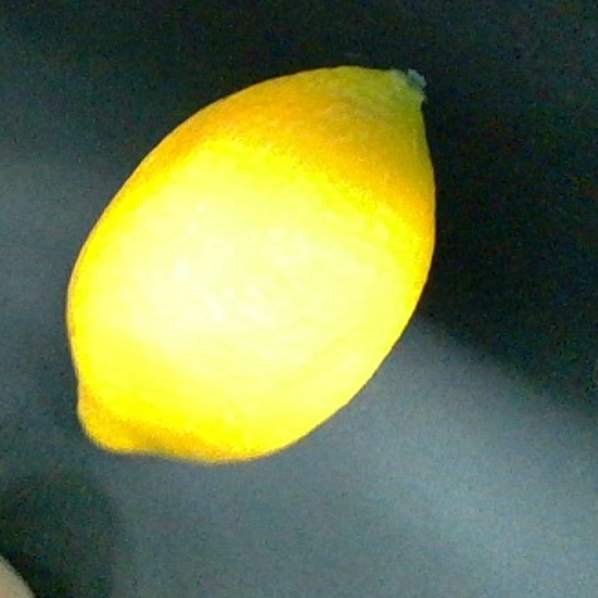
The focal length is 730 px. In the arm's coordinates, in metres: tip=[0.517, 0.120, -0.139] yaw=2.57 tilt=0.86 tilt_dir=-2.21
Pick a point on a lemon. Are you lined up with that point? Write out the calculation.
Lemon: at (256, 267)
Where the gripper would land, going straight down: (256, 380)
Error right in the picture ~ -0.001 m
Error up in the picture ~ 0.017 m
Picture right, in the arm's axes = (cos(yaw), sin(yaw)) = (cos(2.57), sin(2.57)) = (-0.841, 0.541)
Picture up, in the arm's axes = (-sin(yaw), cos(yaw)) = (-0.541, -0.841)
Move = error right * picture right + error up * picture up = -0.001 * (-0.841, 0.541) + 0.017 * (-0.541, -0.841) = (-0.008, -0.015) m
Goal = tip + move = (0.517, 0.120) + (-0.008, -0.015) = (0.509, 0.105) m
Distance to move = sqrt((-0.008)**2 + (-0.015)**2) = 0.017 m
Lined up (within 0.02 m)? 0.017 < 0.02, so yes
